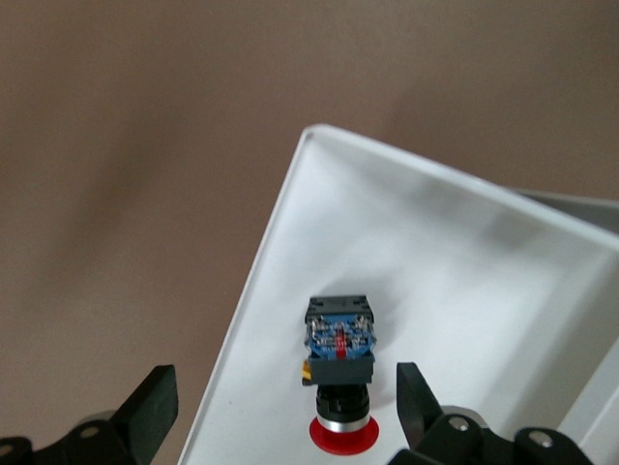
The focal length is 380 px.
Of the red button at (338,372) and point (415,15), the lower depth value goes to the red button at (338,372).
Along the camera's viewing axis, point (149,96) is 13.6 inches out.
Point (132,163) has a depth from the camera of 14.1 inches.
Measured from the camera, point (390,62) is 12.9 inches away.
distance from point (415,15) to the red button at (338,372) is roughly 11.7 inches
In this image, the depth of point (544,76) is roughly 12.8 inches.
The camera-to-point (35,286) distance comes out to 15.4 inches.
